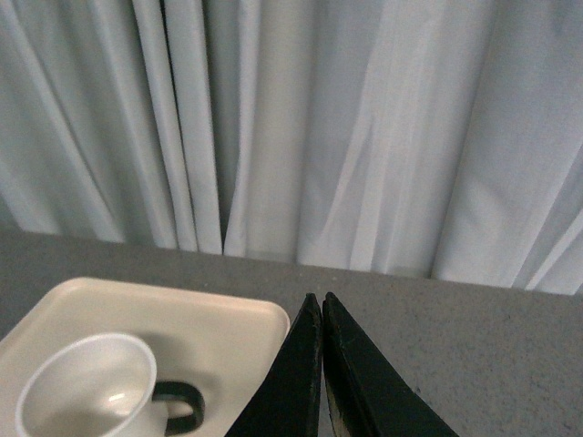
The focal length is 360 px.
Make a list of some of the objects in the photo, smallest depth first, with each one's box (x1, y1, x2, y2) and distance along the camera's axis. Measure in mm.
1. white mug: [15, 333, 204, 437]; 333 mm
2. beige tray: [0, 279, 290, 437]; 405 mm
3. white curtain: [0, 0, 583, 294]; 406 mm

